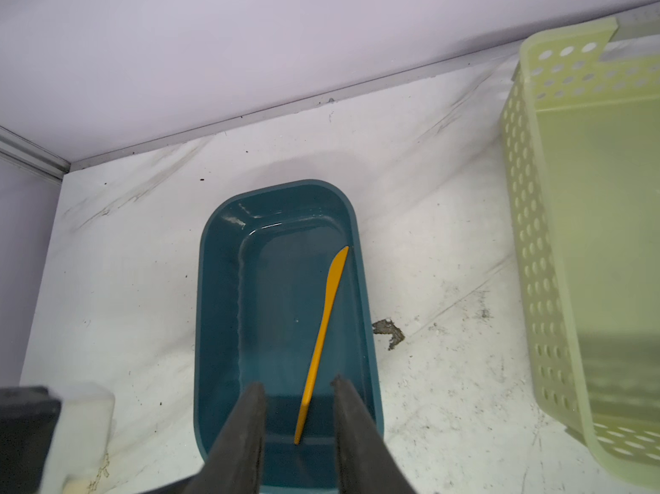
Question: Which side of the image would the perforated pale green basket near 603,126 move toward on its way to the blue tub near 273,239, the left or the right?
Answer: Left

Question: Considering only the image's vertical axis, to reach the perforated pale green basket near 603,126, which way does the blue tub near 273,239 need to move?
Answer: Up

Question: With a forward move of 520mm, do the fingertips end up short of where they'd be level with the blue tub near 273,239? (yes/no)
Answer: No

